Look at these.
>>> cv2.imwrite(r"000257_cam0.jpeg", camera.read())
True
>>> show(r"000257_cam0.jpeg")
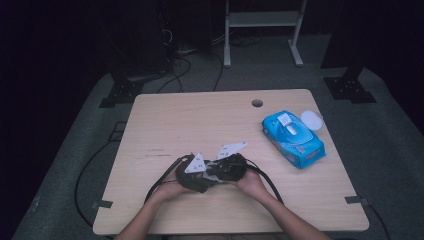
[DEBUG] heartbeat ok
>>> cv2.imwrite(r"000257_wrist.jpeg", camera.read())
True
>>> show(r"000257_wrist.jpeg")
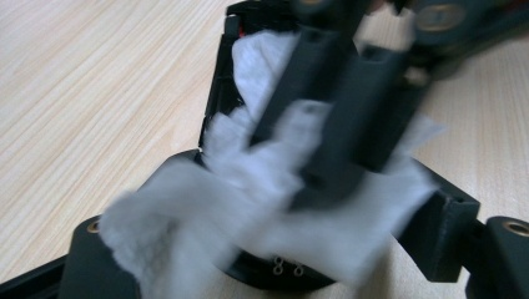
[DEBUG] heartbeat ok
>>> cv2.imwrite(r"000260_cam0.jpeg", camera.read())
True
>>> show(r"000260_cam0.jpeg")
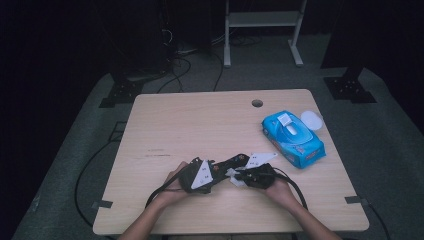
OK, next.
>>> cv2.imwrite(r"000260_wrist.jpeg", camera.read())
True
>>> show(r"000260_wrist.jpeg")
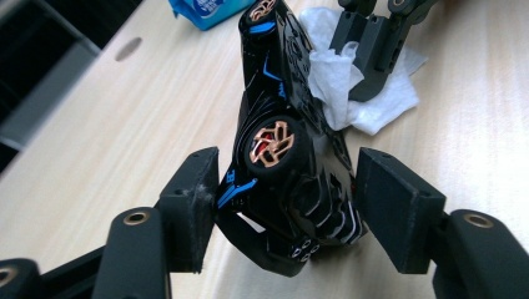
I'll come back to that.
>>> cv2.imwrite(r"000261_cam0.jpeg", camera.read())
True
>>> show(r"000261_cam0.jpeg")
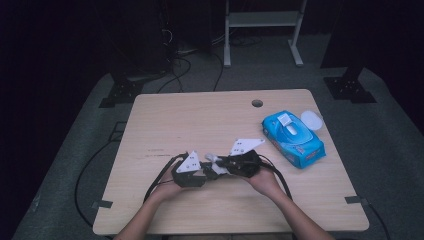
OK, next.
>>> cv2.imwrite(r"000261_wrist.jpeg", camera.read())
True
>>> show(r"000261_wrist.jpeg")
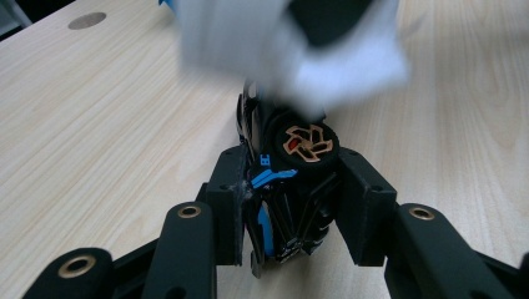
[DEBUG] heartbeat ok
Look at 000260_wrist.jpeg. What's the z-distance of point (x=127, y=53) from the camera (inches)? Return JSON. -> {"value_in": 15.1}
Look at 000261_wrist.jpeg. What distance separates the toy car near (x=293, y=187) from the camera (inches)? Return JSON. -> {"value_in": 3.2}
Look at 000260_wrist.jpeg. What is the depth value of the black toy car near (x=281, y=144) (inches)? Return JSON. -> {"value_in": 3.0}
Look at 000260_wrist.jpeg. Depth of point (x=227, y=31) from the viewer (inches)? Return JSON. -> {"value_in": 11.3}
